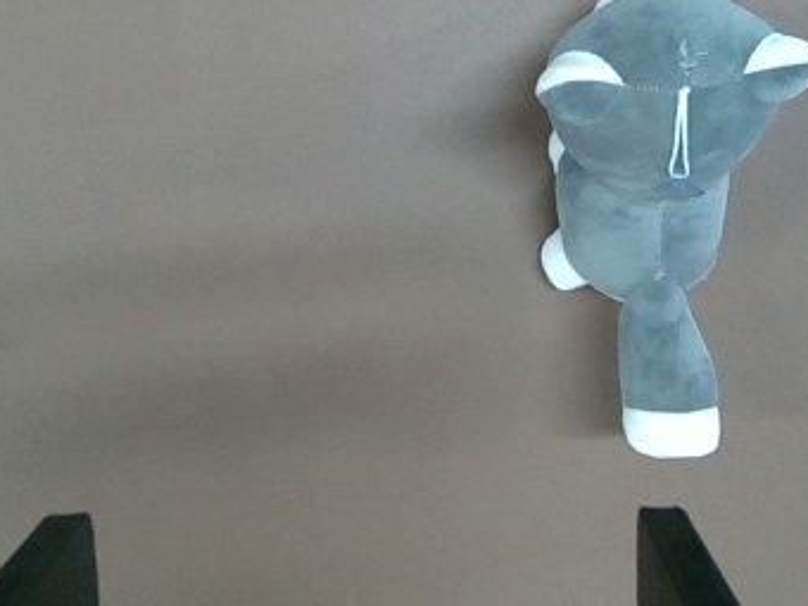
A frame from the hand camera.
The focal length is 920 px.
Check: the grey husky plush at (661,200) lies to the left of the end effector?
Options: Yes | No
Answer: No
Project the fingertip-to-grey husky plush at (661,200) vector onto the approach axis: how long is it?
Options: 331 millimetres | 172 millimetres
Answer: 331 millimetres
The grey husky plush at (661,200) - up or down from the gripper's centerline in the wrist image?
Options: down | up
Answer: up
